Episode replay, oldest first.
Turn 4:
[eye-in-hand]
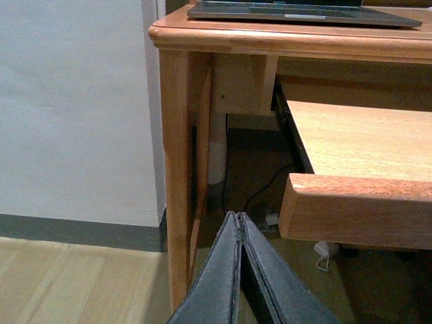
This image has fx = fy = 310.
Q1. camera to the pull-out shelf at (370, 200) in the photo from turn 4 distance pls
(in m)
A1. 0.206 meters.

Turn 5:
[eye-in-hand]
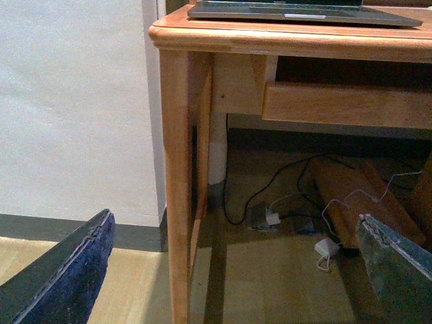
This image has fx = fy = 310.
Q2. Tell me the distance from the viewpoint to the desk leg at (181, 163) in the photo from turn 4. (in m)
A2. 0.451 meters.

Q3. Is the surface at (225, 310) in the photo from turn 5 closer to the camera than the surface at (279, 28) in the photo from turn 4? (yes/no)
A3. No.

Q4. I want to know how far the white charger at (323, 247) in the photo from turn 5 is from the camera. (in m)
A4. 1.005 meters.

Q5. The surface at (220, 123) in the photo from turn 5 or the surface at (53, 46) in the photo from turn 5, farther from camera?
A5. The surface at (220, 123) in the photo from turn 5.

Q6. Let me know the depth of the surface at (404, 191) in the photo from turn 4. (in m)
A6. 0.207 meters.

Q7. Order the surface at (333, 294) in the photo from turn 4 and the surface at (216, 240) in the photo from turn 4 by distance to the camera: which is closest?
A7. The surface at (216, 240) in the photo from turn 4.

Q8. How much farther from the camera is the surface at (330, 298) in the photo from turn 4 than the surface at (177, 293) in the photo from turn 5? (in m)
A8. 0.252 meters.

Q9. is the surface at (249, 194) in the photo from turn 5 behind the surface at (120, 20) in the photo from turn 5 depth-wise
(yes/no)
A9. Yes.

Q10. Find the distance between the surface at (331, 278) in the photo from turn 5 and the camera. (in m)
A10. 0.939 meters.

